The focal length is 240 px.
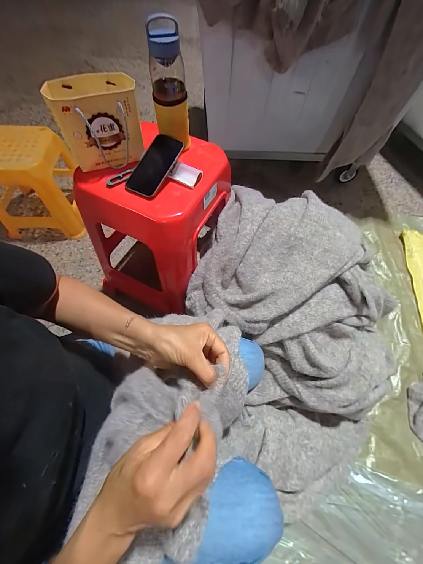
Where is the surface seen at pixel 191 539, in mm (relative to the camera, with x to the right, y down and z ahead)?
(-27, 350, 327)

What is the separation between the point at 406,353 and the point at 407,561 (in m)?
0.55

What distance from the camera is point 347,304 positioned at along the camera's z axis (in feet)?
1.98

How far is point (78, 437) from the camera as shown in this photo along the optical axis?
311mm

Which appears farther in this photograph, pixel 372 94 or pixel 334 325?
pixel 372 94

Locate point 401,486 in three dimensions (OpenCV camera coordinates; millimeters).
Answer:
(529, 568, 669)

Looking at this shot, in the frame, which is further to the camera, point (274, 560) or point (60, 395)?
point (274, 560)

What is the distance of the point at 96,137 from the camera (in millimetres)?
487

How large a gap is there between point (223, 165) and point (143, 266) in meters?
0.56

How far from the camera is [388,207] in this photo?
1.17m

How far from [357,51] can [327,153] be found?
344 millimetres

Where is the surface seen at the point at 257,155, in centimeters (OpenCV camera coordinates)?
(21.0, -57.6, 109.6)

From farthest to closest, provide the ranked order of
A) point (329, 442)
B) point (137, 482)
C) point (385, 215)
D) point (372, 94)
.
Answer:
point (385, 215), point (372, 94), point (329, 442), point (137, 482)

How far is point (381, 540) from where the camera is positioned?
631 millimetres

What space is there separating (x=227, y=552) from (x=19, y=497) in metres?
0.31

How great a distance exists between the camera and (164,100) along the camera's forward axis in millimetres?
500

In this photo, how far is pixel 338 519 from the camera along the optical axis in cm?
64.9

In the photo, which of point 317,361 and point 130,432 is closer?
point 130,432

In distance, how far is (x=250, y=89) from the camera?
0.85 metres

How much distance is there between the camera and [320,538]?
0.63 metres

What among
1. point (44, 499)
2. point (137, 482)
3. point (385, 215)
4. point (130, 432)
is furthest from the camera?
point (385, 215)

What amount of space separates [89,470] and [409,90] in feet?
3.84

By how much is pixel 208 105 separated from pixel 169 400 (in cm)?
117.0
